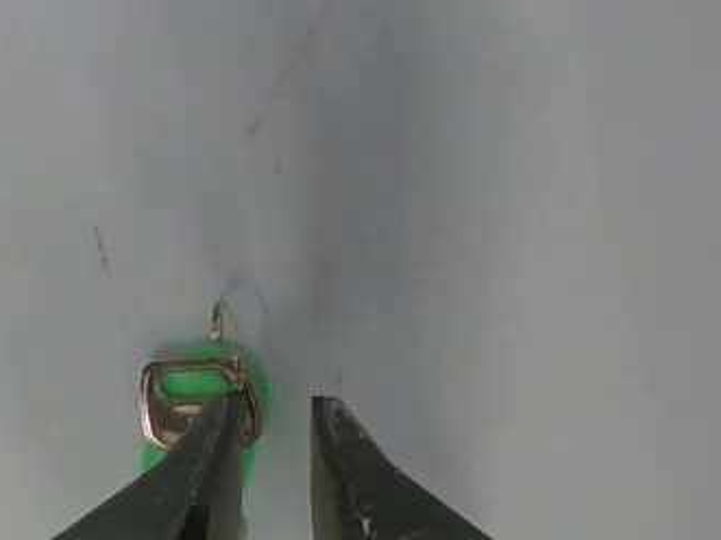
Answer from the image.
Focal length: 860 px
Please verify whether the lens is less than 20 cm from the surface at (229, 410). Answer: yes
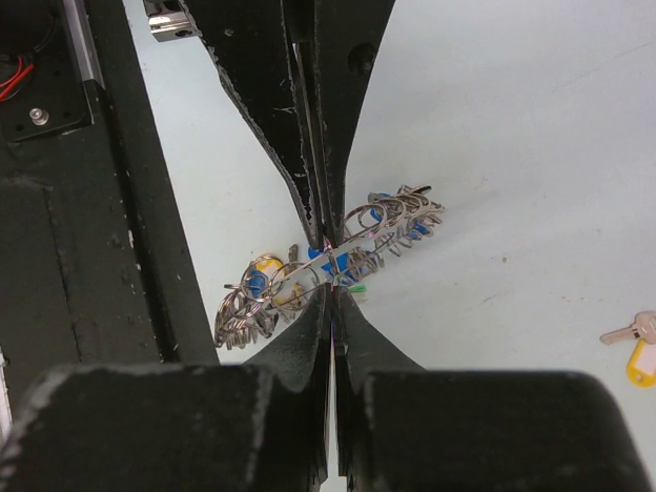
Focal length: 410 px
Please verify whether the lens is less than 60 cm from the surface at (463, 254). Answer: yes
